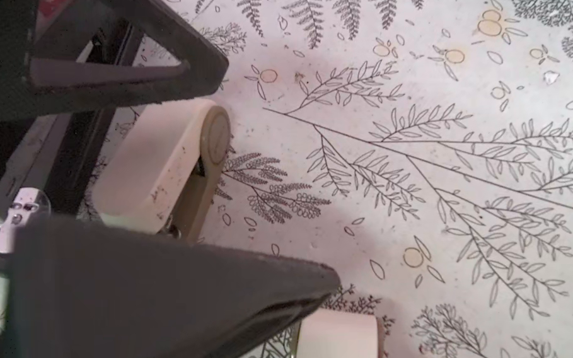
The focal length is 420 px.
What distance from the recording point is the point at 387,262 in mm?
158

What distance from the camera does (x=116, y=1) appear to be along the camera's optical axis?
122 mm

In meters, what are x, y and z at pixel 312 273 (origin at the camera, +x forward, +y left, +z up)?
(0.092, -0.006, -0.020)

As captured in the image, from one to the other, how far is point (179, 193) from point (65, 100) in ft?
0.154

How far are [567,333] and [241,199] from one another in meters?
0.127

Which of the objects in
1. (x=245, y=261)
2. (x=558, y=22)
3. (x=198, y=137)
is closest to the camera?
(x=245, y=261)

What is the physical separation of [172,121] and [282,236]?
5.9cm

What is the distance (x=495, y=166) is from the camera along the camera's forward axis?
0.563ft

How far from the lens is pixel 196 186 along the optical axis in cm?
17.5

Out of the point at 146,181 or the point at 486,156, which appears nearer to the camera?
the point at 146,181

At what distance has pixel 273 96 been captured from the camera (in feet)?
0.673

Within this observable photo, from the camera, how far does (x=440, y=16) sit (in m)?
0.215

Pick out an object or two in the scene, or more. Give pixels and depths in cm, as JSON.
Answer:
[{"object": "whitish stapler", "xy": [169, 164], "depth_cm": 15.0}]

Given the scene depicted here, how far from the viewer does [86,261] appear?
0.161 ft

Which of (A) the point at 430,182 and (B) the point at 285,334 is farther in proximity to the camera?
(A) the point at 430,182

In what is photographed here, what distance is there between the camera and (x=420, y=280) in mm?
154

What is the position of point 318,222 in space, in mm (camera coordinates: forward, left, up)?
(170, -13, -17)
